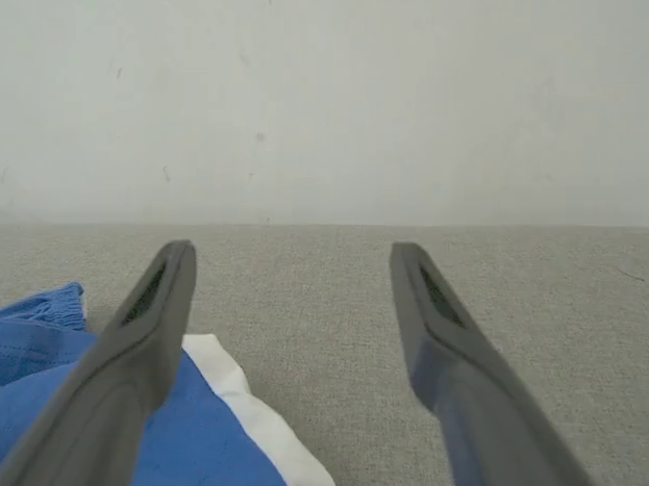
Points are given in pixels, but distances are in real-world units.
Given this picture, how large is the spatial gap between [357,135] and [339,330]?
0.282m

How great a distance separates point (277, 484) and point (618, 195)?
1.663 ft

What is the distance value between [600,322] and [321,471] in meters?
0.229

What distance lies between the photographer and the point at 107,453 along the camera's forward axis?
0.065 metres

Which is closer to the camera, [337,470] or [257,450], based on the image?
[257,450]

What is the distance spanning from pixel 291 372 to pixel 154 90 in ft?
1.279

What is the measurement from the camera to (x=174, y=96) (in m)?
0.554

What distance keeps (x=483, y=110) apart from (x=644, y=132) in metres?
0.159

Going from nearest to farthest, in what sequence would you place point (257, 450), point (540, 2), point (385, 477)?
point (257, 450) < point (385, 477) < point (540, 2)

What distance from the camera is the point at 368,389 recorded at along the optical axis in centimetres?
29.1

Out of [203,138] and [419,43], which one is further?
[203,138]

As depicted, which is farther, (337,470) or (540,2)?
(540,2)

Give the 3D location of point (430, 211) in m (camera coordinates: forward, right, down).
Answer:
(0.593, 0.121, -0.037)

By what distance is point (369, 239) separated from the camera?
44.9 cm

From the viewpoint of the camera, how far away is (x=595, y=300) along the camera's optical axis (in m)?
0.362

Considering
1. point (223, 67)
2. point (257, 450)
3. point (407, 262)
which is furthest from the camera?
point (223, 67)

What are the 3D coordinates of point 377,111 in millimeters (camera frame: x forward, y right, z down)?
(538, 55, -139)

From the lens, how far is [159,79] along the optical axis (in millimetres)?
546

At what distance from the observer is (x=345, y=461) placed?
25.3 centimetres

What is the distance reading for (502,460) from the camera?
66mm

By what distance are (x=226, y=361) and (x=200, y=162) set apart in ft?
1.272

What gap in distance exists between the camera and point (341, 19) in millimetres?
493

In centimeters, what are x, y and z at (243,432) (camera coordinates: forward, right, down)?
(21.8, -3.5, 8.1)
